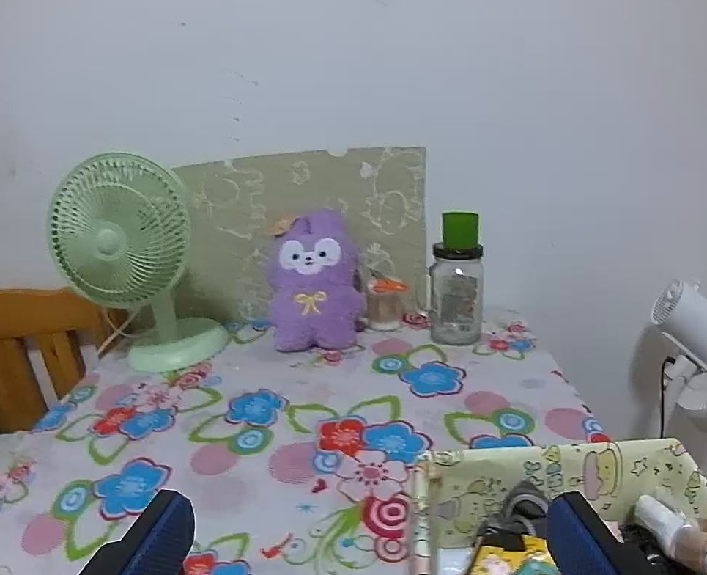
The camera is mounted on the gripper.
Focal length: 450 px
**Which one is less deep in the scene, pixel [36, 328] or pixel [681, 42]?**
pixel [681, 42]

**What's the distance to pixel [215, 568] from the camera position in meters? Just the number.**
0.285

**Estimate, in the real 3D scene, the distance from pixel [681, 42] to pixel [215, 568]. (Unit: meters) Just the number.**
1.062

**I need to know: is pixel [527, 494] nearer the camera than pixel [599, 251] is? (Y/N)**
Y

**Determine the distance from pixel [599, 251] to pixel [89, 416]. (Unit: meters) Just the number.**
0.860

